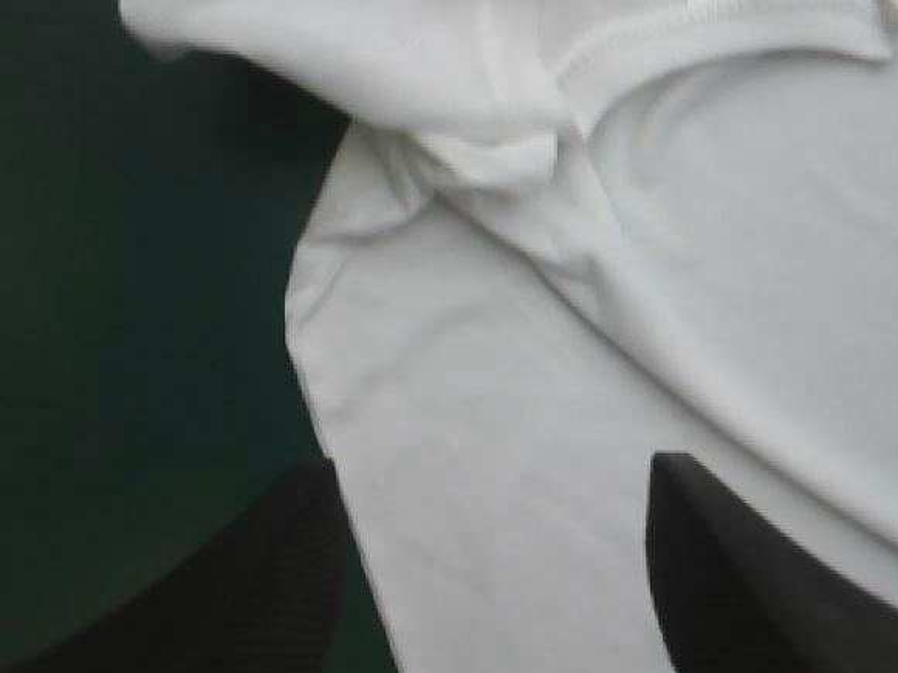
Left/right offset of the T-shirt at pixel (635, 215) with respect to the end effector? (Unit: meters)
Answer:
Right: 0.057 m.
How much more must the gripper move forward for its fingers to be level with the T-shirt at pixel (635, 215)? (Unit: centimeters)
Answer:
Roughly 18.8 cm.
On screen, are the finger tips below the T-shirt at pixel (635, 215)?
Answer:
Yes.
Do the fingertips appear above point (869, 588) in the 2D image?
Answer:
Yes.
